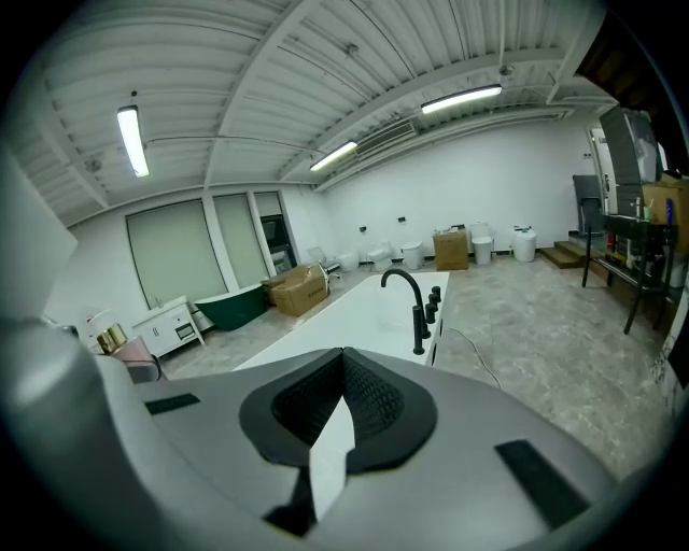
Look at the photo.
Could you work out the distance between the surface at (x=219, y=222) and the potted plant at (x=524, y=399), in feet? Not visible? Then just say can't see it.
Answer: can't see it
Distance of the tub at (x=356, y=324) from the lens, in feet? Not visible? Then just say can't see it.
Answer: It's roughly 4.2 ft from the lens.
